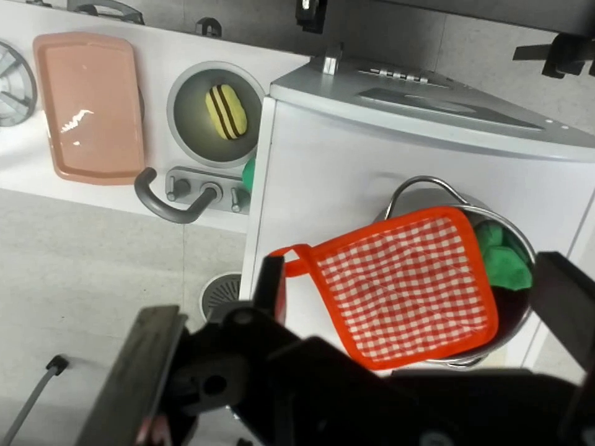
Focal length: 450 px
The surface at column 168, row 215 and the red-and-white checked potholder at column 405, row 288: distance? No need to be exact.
407 mm

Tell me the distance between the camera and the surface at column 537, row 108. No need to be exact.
1028 mm

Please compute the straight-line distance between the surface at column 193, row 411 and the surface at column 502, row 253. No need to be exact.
229 mm

